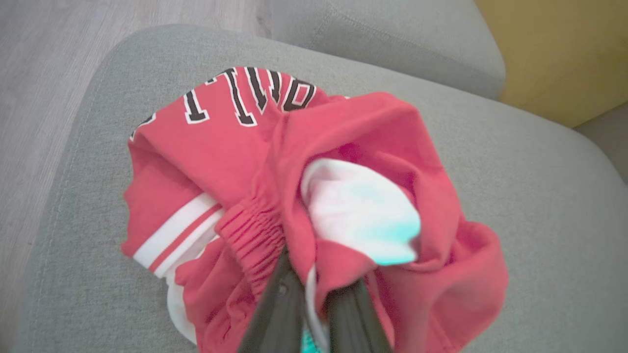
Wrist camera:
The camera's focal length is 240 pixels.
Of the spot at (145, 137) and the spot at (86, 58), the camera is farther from the spot at (86, 58).
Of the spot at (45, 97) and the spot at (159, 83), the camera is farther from the spot at (45, 97).
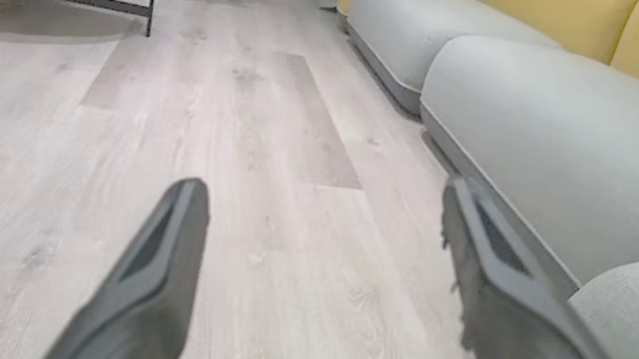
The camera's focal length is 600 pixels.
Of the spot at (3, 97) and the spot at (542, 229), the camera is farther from the spot at (3, 97).
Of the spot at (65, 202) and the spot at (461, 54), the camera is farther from the spot at (461, 54).
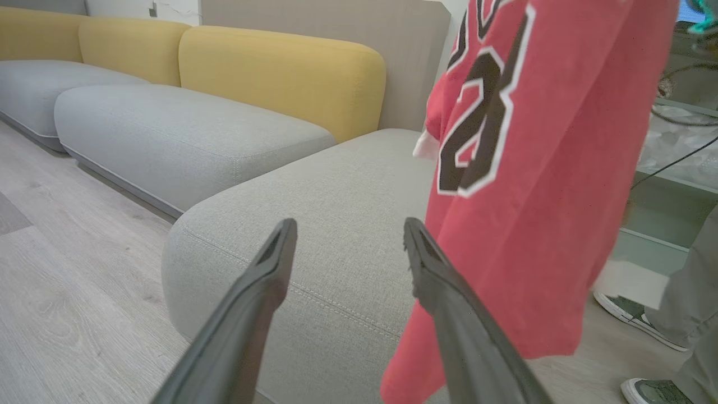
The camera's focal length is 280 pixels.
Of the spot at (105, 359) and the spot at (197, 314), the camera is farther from the spot at (105, 359).
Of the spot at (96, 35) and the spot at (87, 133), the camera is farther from the spot at (96, 35).
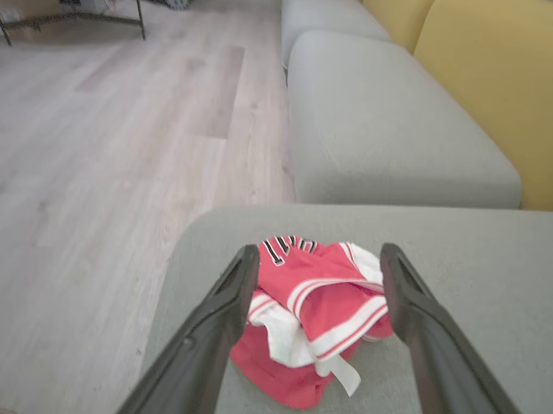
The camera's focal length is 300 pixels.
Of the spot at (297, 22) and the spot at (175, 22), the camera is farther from the spot at (175, 22).
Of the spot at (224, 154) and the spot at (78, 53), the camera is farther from the spot at (78, 53).
